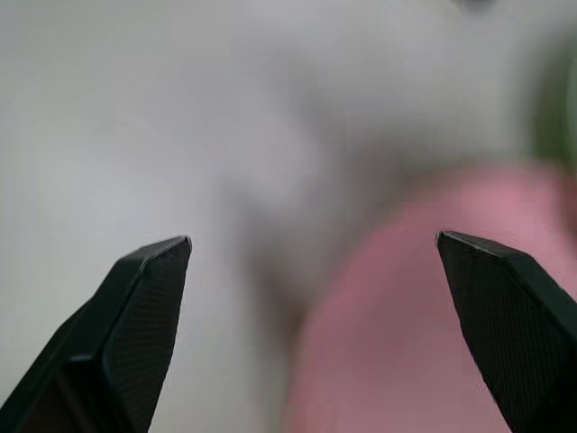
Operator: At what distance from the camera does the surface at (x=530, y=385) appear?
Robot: about 64 millimeters
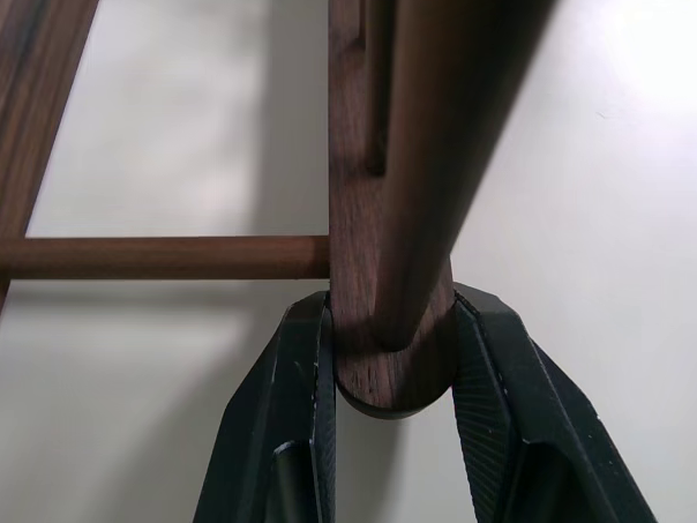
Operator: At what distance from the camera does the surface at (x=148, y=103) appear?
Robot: about 147 millimeters
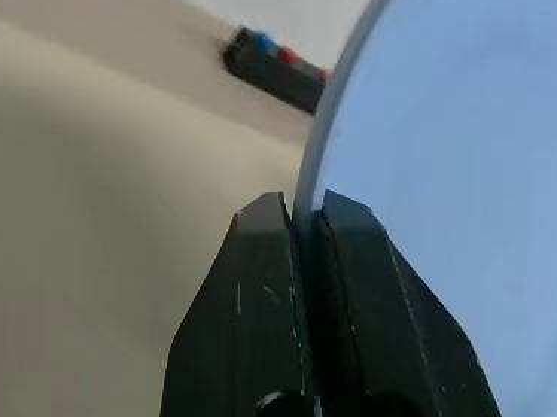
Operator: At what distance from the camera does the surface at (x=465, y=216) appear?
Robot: about 155 millimeters
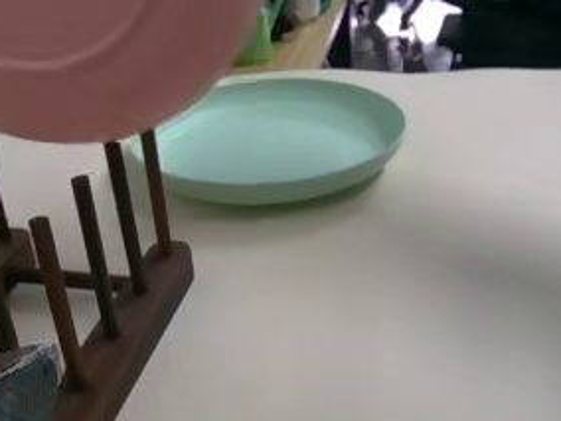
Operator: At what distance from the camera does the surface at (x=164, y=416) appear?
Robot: about 322 millimeters
